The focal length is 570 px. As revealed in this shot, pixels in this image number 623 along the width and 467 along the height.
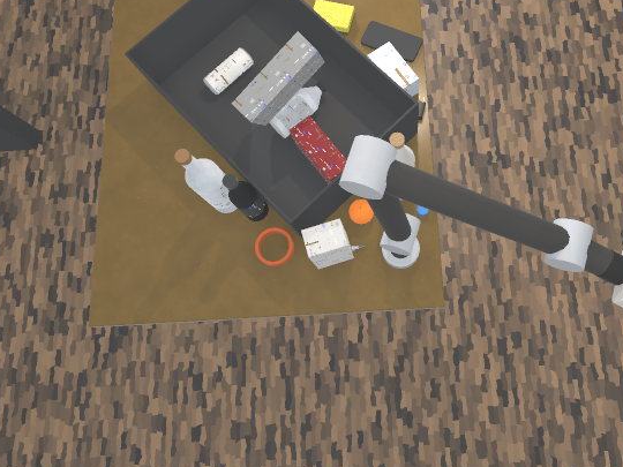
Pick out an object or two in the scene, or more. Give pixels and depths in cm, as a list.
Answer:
- box (318, 149): 135.2 cm
- bottle (298, 108): 142.1 cm
- sponge (336, 14): 151.2 cm

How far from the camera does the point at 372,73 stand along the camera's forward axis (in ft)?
4.425

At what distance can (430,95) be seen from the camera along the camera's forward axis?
7.139ft

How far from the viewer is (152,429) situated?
2.052m

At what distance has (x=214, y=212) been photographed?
57.69 inches

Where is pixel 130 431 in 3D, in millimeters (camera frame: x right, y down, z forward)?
(-617, 685, 2063)

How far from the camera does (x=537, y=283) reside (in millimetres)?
1946

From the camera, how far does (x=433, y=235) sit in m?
1.360

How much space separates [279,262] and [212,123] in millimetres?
425

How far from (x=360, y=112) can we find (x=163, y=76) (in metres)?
0.539

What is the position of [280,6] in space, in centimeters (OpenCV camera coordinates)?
(-8.1, -61.4, 153.1)

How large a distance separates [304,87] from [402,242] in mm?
577

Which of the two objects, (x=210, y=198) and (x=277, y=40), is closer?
(x=210, y=198)

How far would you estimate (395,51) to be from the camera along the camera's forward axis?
1409 mm

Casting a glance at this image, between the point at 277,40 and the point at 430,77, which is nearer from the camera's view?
the point at 277,40

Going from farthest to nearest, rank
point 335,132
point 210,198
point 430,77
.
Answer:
point 430,77, point 335,132, point 210,198

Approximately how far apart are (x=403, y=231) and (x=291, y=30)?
0.750m

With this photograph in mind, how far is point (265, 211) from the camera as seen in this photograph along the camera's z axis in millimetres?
1424
